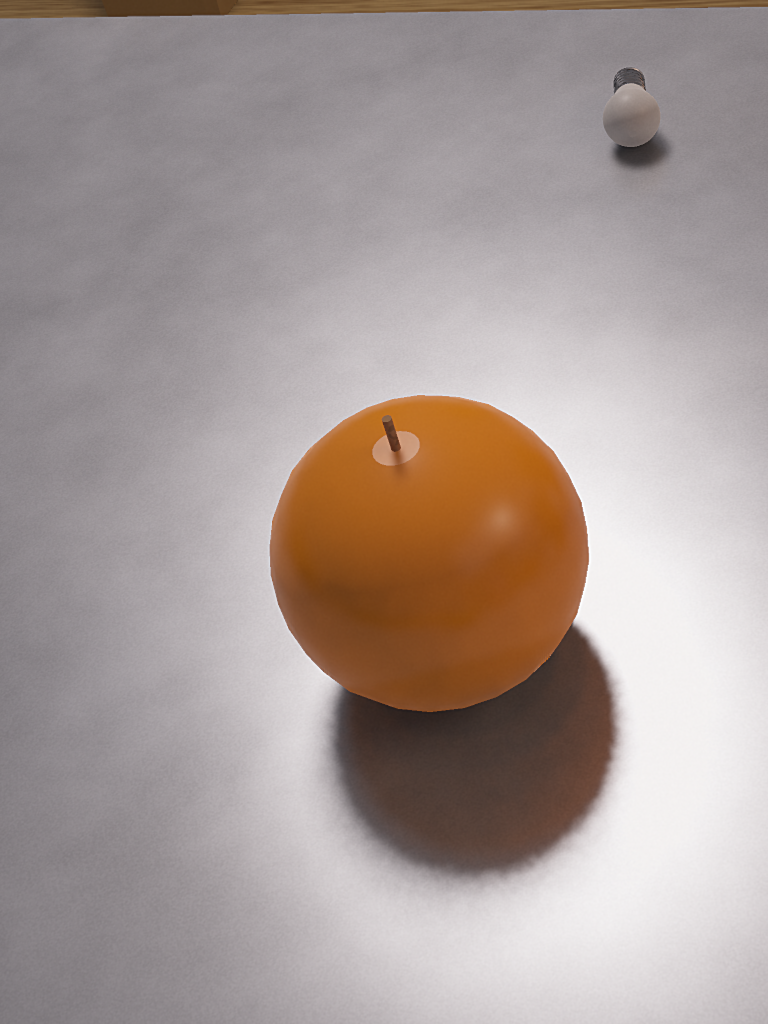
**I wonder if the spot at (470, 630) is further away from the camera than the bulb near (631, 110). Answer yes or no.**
No

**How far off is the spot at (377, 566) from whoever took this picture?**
About 15.6 in

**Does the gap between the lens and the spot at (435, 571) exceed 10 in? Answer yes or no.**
Yes

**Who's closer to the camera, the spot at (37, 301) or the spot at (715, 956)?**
The spot at (715, 956)

